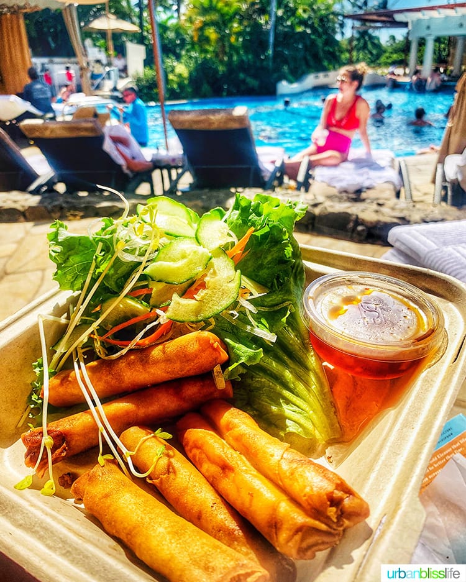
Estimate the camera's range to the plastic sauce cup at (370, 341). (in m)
0.242 meters
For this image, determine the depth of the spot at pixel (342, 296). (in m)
0.276 meters
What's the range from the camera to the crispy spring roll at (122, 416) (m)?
0.239 meters
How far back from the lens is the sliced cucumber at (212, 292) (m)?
0.237 meters
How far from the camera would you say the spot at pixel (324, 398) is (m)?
0.247 meters
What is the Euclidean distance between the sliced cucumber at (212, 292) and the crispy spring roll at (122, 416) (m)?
0.068 meters
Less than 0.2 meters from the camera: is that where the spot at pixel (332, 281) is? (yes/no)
no
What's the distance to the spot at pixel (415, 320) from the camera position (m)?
0.257 meters
